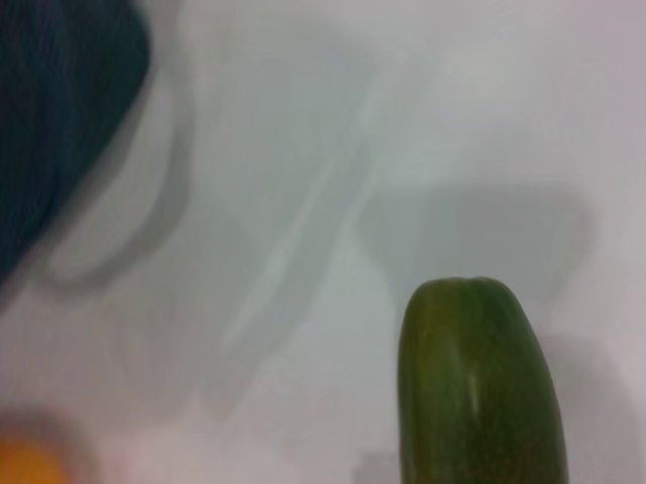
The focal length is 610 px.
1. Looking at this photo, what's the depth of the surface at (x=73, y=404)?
28.2 centimetres from the camera.
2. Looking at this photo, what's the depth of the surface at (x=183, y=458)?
27.3 centimetres from the camera.
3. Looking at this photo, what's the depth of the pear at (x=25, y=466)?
26.5 centimetres from the camera.
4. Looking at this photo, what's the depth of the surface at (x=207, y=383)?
28.4 centimetres from the camera.
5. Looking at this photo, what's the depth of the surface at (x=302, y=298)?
29.2 centimetres from the camera.
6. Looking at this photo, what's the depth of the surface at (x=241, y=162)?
30.4 centimetres from the camera.
